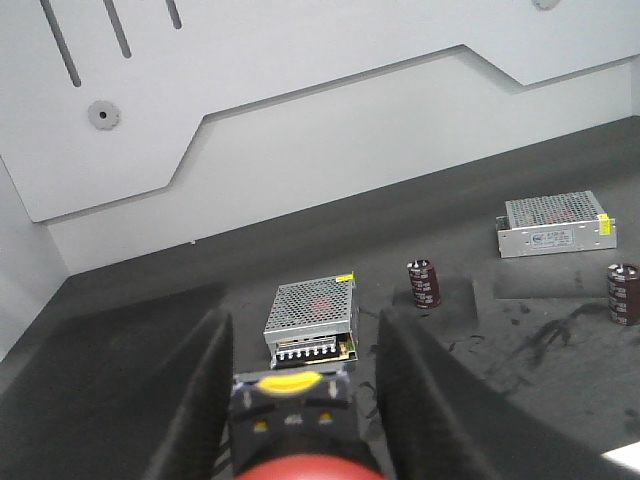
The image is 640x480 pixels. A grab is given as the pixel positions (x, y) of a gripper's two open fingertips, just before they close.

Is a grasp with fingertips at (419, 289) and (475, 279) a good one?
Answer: No

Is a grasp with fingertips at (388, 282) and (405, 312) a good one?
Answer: No

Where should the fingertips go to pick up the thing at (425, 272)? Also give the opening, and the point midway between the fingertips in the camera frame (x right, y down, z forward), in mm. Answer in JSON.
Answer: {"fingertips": [[394, 294], [455, 280]], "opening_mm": 72, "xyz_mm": [139, 77, 578]}

